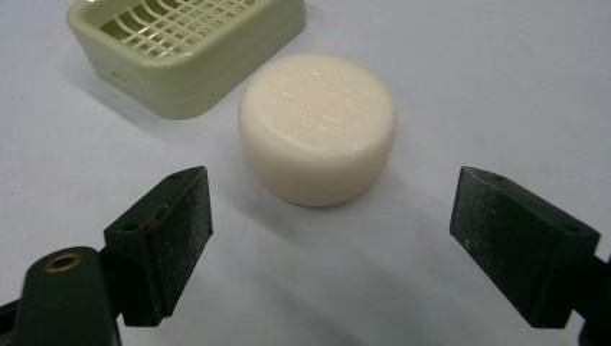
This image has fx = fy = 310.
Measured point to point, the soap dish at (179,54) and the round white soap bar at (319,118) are 3.0 inches apart.
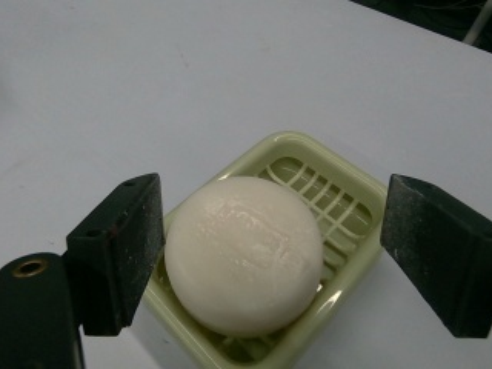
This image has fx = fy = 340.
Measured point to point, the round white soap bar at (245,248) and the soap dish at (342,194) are 3.0 inches apart.
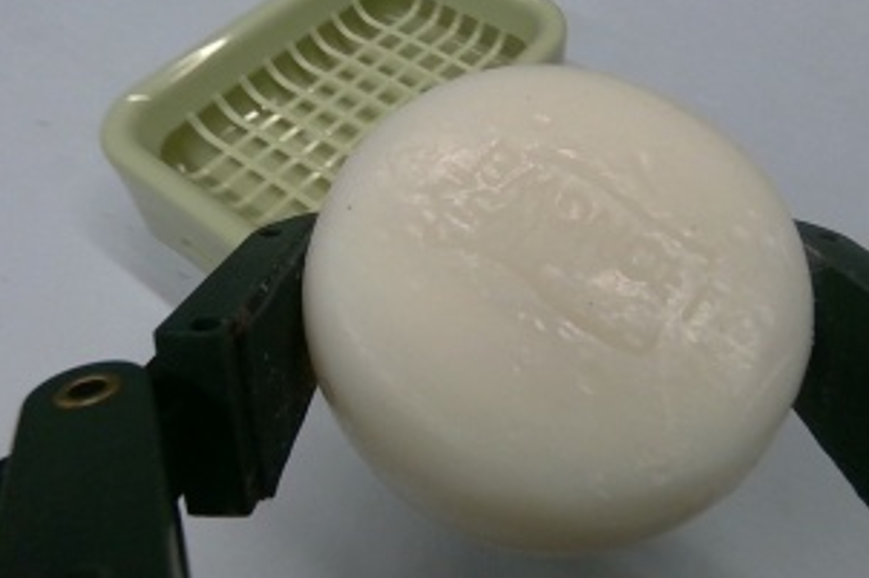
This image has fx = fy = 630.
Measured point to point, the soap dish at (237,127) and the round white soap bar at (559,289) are 5.6 inches apart.
